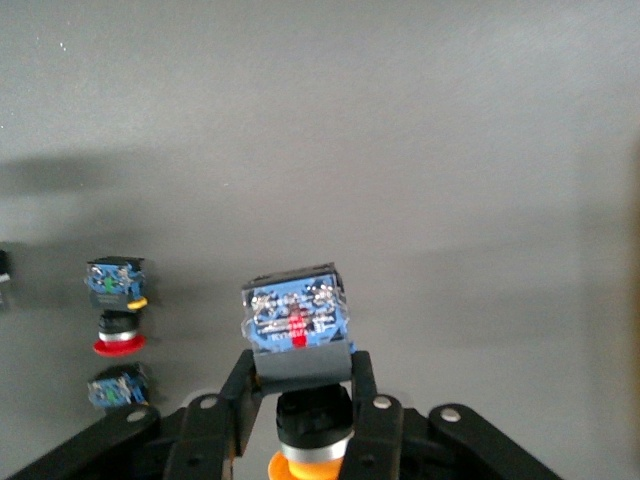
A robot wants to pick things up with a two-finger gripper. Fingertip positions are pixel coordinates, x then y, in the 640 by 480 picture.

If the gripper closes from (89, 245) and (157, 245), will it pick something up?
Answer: No

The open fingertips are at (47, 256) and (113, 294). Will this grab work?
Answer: No

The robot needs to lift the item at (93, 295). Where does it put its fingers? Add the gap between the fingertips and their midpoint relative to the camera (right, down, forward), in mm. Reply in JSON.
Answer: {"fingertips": [[82, 296], [171, 302]], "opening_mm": 80, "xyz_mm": [-169, 50, 331]}

